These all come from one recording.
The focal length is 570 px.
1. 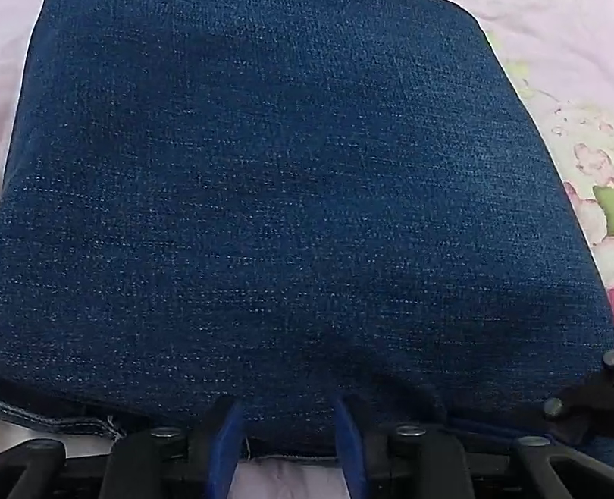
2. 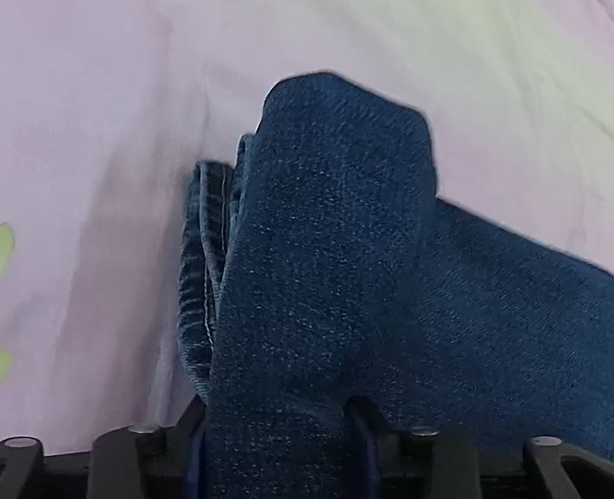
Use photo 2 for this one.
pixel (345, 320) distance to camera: 136 millimetres
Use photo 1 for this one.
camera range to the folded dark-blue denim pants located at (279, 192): 215 millimetres
